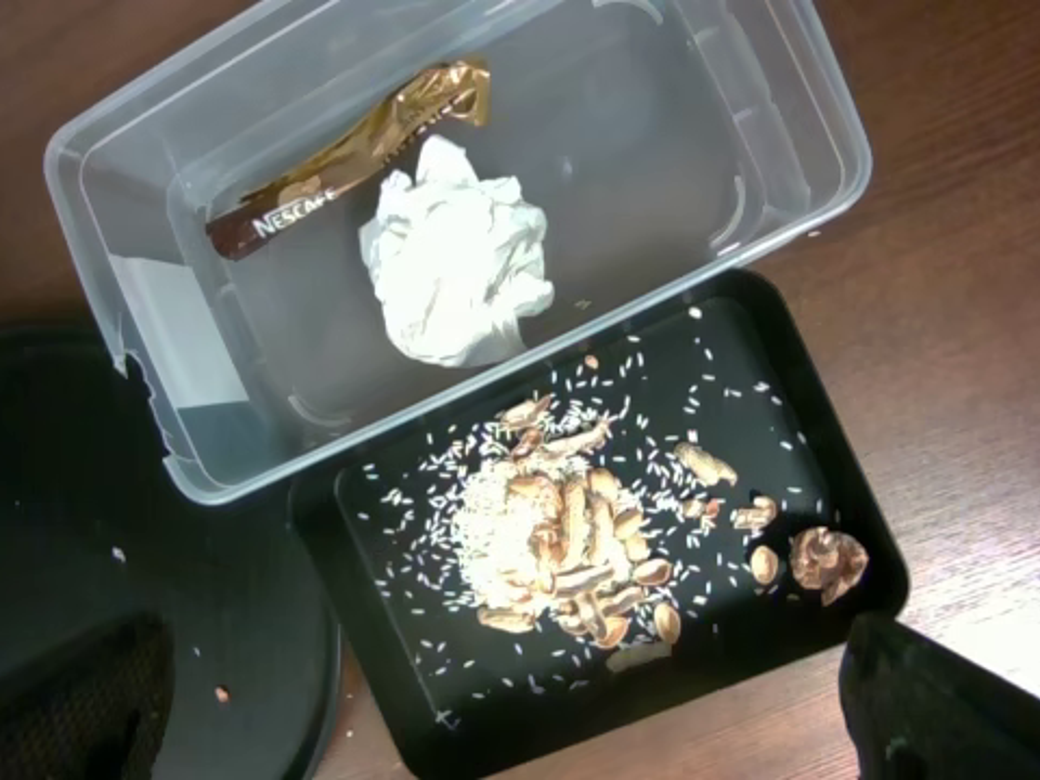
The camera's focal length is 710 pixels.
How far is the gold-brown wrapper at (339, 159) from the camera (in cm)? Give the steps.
Real size ~ 17.3 cm
Endpoints: (208, 232), (489, 77)
Apparent size = sqrt((489 - 208)**2 + (232 - 77)**2) = 321 px
Depth = focal length * real size / apparent size = 710 * 17.3 / 321 = 38.3 cm
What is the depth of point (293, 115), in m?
0.38
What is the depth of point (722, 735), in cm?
38.0
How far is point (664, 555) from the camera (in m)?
0.38
